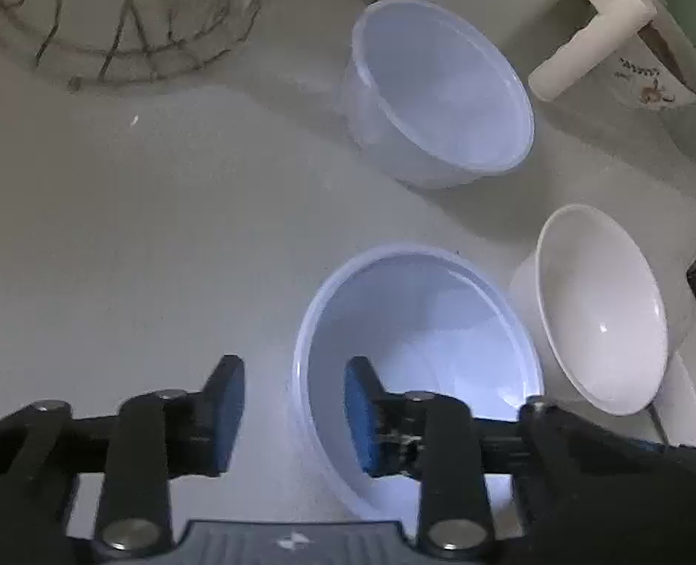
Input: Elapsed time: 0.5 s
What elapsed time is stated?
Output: The stated elapsed time is 0.5 s.
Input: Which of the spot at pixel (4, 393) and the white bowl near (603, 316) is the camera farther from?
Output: the white bowl near (603, 316)
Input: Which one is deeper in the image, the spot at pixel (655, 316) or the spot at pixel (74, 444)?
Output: the spot at pixel (655, 316)
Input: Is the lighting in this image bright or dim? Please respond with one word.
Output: Dim
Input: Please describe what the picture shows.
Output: A black gripper is positioned over a pale surface holding several light-coloured bowls, with part of a wire rack at the upper left and a decorated item with a white handle at the upper right.
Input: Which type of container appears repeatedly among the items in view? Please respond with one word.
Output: Bowls
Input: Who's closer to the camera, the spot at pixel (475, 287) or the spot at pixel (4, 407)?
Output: the spot at pixel (4, 407)
